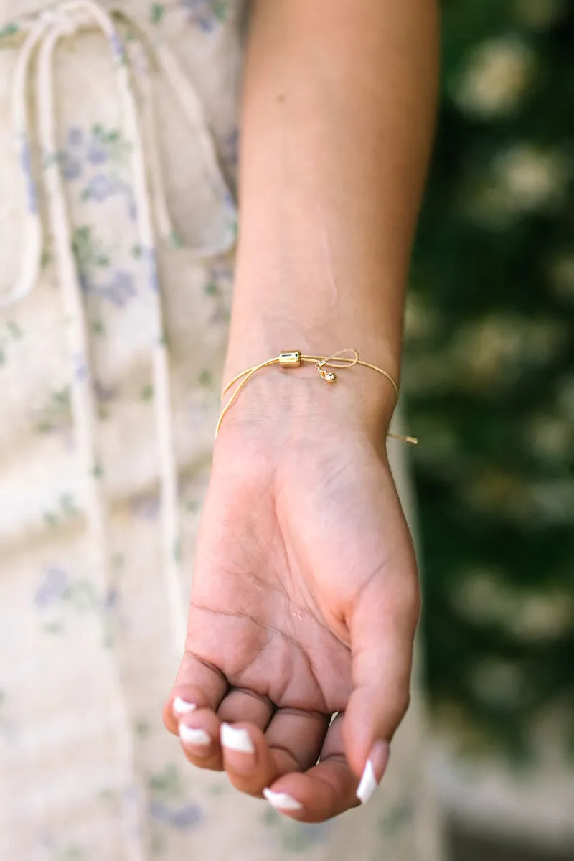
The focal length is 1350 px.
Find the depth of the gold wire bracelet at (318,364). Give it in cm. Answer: 44.5
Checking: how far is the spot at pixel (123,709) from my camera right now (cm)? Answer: 51.6
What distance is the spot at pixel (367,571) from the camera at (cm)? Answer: 38.7
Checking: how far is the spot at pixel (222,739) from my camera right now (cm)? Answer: 37.3
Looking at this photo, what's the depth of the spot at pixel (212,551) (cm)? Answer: 42.1
